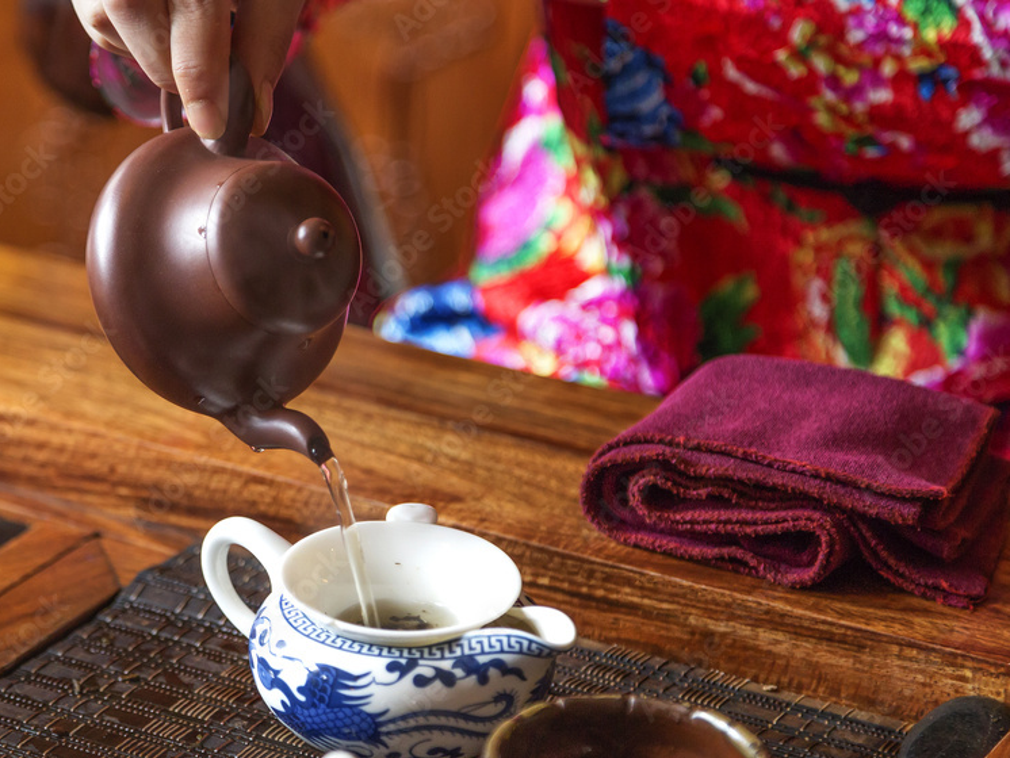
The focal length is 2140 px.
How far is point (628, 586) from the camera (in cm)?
86.7
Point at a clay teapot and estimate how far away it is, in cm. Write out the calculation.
Pixel: (225, 275)
Edge pixels: (171, 94), (274, 446)
Span in the image = sqrt((274 - 171)^2 + (446 - 94)^2) = 367 px
Physical span ≈ 12.5 cm
Depth = focal length * physical span / span in the image = 2140 * 12.5 / 367 = 72.9 cm
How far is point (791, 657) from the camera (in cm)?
83.4
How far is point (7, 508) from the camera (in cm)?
95.6
